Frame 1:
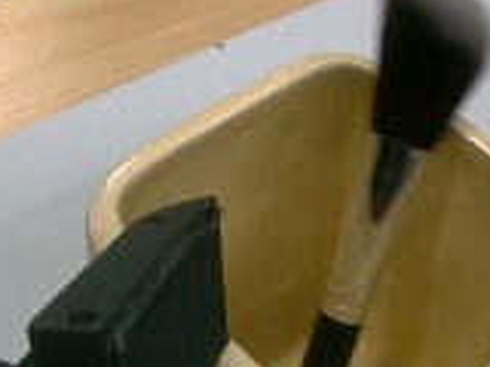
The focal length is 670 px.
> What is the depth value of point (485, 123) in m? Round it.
The camera is 0.32 m from point (485, 123).
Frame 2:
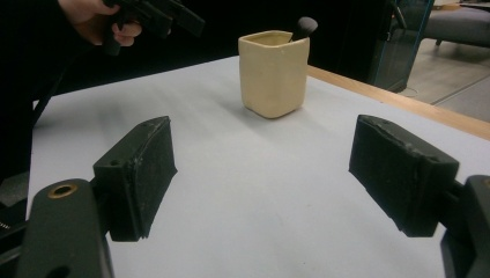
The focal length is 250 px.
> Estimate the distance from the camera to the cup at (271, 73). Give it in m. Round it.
It's about 0.34 m away.
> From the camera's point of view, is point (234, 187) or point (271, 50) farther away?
Looks like point (271, 50).
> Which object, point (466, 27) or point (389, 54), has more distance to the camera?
Point (466, 27) lies farther out.
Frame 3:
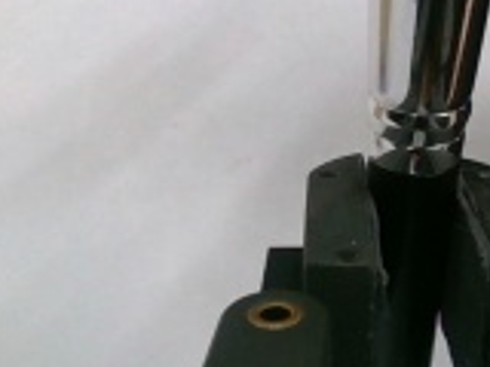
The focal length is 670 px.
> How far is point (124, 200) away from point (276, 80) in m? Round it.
Estimated: 0.11 m.
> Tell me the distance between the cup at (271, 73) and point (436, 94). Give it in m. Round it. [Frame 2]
Close to 2.35 m.
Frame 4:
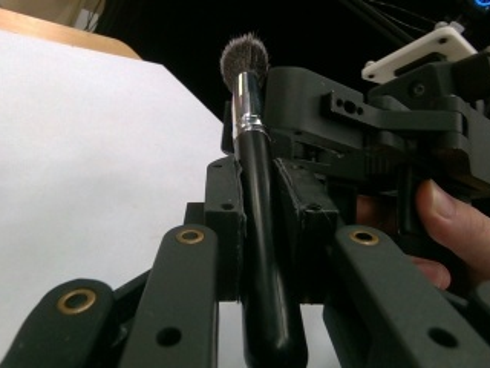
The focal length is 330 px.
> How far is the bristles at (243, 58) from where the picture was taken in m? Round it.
I'd say 0.16 m.
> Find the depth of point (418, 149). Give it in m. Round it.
0.14 m from the camera.
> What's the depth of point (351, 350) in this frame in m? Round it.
About 0.07 m.
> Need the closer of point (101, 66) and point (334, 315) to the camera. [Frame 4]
Point (334, 315), by the look of it.
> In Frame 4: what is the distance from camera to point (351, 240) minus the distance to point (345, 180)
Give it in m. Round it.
My estimate is -0.11 m.
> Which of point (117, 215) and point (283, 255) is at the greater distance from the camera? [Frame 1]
Looks like point (283, 255).
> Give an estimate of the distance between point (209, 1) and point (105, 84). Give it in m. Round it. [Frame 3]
Close to 0.10 m.
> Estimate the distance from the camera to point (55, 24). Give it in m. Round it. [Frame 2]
0.33 m or so.
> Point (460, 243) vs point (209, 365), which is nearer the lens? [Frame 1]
Point (209, 365) is nearer the lens.
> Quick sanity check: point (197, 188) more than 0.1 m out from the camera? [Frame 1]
Yep.
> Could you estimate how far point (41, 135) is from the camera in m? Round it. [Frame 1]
Maybe 0.29 m.
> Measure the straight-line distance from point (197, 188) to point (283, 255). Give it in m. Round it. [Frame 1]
I get 0.05 m.
